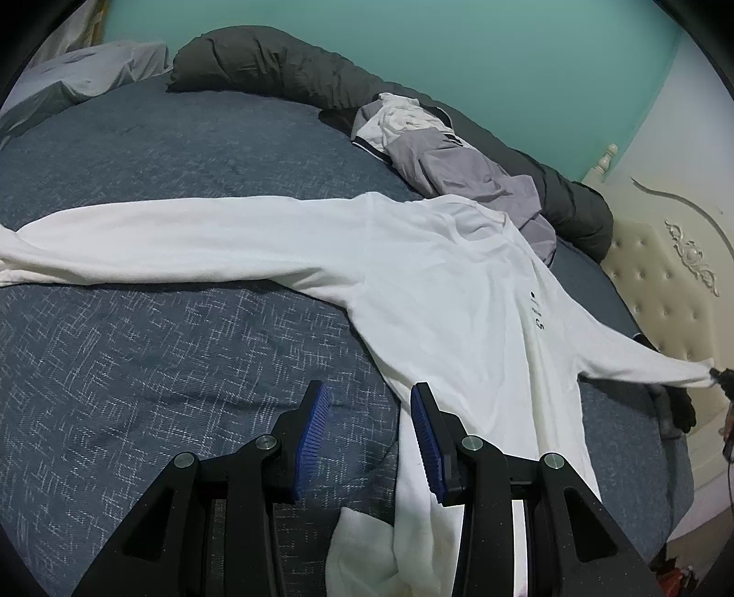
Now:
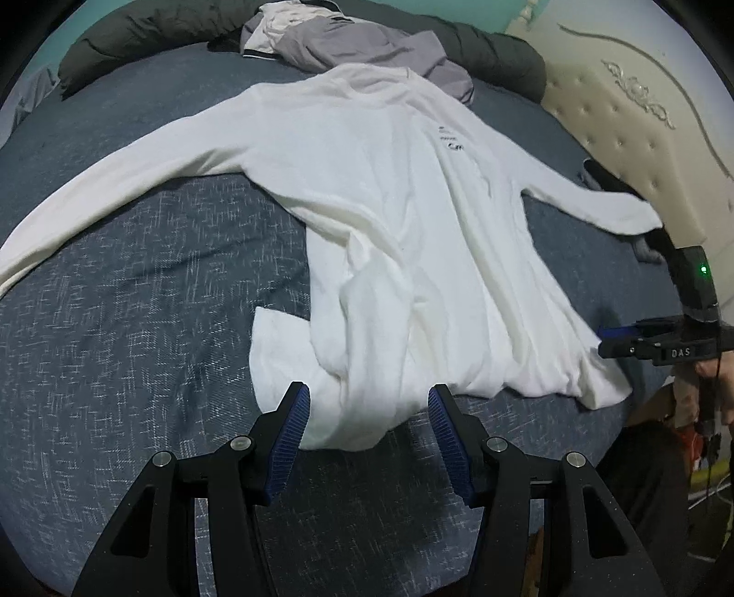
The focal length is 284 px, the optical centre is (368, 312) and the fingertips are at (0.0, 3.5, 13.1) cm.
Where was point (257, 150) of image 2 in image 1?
[365, 288]
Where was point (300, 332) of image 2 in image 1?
[382, 538]
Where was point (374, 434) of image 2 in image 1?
out of view
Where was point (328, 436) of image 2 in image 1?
out of view
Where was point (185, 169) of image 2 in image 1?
[280, 276]
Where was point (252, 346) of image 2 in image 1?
[330, 549]
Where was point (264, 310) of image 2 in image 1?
[351, 512]
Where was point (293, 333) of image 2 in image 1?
[376, 539]
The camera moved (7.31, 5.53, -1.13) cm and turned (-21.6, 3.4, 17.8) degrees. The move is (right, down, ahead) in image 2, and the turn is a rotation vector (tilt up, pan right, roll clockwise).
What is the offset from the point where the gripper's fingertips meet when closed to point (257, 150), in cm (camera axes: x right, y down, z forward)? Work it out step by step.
Match in image 1: (365, 288)
Lens distortion: too large to triangulate
Depth ≈ 23.5 cm
Right of the camera ≈ -11.2 cm
Down from the camera ≈ -16.3 cm
From the fingertips = (right, down, depth) − fingertips = (-11.2, -16.3, 23.5) − (0.0, 3.5, 13.1) = (-11.2, -19.8, 10.4) cm
Between the fingers? no
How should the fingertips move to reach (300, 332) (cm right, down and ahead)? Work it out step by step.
Match in image 1: (382, 538)
Lens distortion: too large to triangulate
Depth ≈ 17.6 cm
Right of the camera ≈ -4.4 cm
Down from the camera ≈ 1.3 cm
From the fingertips = (right, down, depth) − fingertips = (-4.4, 1.3, 17.6) − (0.0, 3.5, 13.1) = (-4.4, -2.2, 4.5) cm
Between the fingers? no
